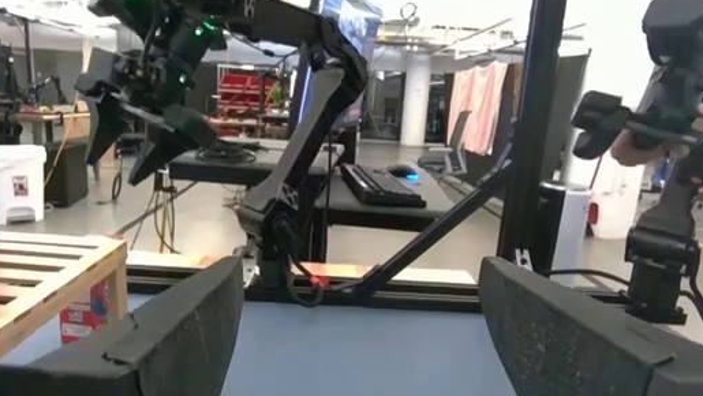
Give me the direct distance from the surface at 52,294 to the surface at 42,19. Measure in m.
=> 5.60 m.
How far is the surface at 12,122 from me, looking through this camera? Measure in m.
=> 3.66 m.
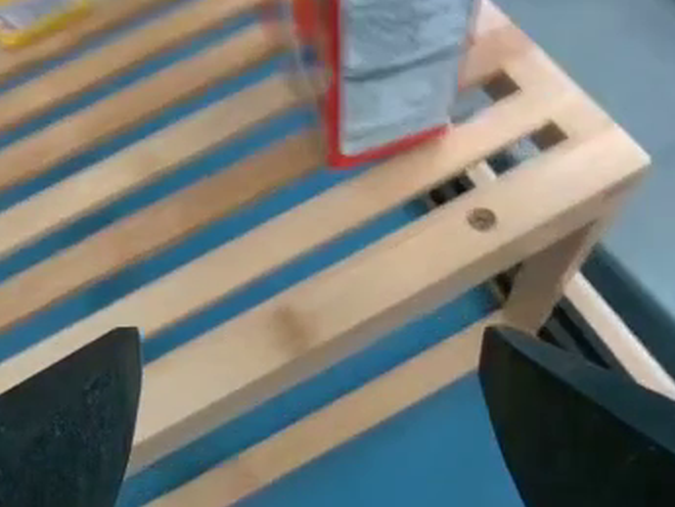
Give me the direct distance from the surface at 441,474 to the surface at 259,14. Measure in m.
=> 0.24 m.
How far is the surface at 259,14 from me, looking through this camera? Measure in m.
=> 0.25 m.
